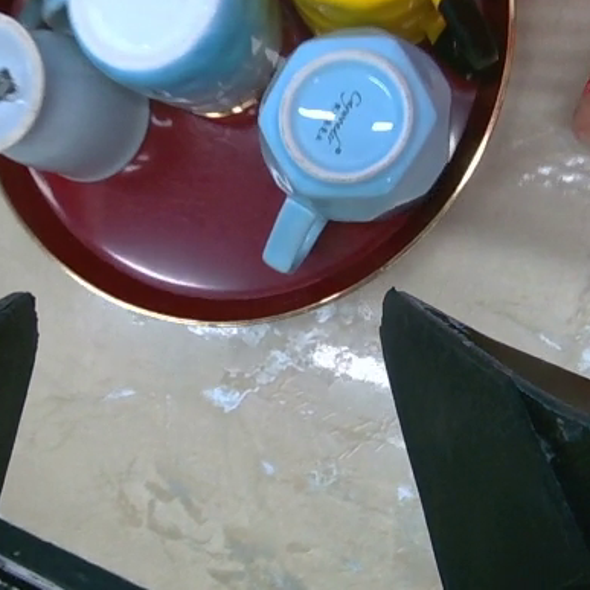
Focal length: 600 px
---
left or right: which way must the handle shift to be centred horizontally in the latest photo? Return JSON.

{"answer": "left"}

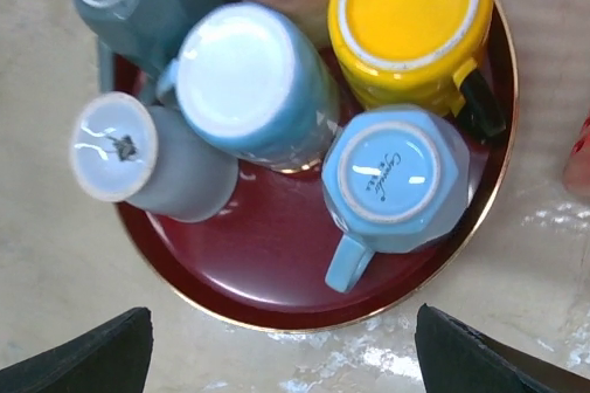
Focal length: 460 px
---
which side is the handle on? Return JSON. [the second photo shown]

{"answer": "right"}

